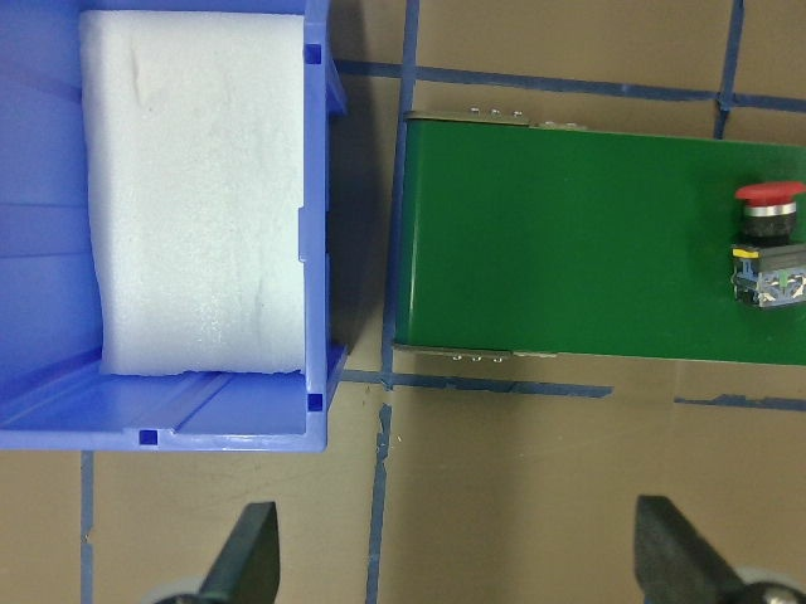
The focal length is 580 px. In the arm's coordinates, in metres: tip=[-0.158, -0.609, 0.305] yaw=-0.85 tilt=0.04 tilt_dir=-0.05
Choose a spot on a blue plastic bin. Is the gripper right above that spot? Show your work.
Blue plastic bin: at (59, 403)
Spot straight below the gripper: (414, 343)
Gap right in the picture ≈ -0.233 m
Gap up in the picture ≈ -0.020 m
Picture right, in the arm's axes = (cos(yaw), sin(yaw)) = (cos(-0.85), sin(-0.85)) = (0.660, -0.751)
Picture up, in the arm's axes = (-sin(yaw), cos(yaw)) = (0.751, 0.660)
Move = gap right × picture right + gap up × picture up = -0.233 × (0.660, -0.751) + (-0.020) × (0.751, 0.660) = (-0.169, 0.162) m
Target = tip + move = (-0.158, -0.609) + (-0.169, 0.162) = (-0.327, -0.447) m
Distance to move = √((-0.169)² + 0.162²) = 0.234 m
Lined up (within 0.02 m)? 0.234 ≥ 0.02, so no
